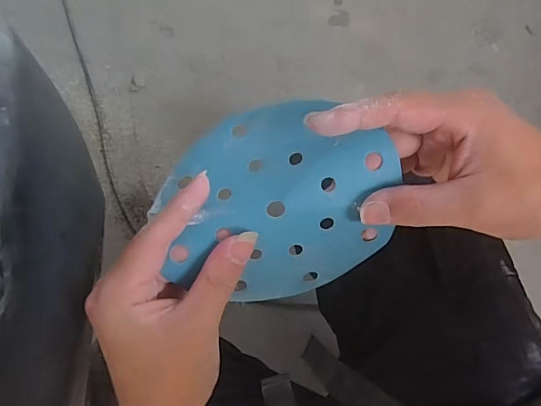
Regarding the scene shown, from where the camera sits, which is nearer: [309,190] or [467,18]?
[309,190]

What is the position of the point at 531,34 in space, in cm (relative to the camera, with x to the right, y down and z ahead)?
(48.0, -30.9, 81.3)

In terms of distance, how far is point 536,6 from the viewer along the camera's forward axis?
81.7 cm

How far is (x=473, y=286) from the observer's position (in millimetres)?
406

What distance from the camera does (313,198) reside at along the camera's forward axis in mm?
249

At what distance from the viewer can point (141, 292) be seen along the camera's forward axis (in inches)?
9.44

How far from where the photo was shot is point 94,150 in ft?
2.594

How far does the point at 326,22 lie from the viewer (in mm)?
838

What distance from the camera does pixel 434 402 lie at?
1.241 feet

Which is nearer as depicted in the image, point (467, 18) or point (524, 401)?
point (524, 401)

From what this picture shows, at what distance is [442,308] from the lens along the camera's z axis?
39.9cm

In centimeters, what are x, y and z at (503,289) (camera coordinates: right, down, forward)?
(21.7, 8.1, 41.2)

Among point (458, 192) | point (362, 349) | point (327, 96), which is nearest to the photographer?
point (458, 192)

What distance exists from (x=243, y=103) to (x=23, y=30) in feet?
1.421

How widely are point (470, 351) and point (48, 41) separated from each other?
0.855 meters

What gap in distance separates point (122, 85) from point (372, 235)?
0.695 meters

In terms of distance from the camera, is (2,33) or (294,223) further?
(2,33)

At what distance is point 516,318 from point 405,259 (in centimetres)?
11.3

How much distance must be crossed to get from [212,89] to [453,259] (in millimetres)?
553

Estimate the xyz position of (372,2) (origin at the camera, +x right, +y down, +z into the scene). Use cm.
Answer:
(19.4, -38.3, 84.3)

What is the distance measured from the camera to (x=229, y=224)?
0.249 meters

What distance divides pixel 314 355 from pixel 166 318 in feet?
1.061

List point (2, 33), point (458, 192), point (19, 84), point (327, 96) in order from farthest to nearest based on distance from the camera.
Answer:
point (327, 96), point (2, 33), point (19, 84), point (458, 192)
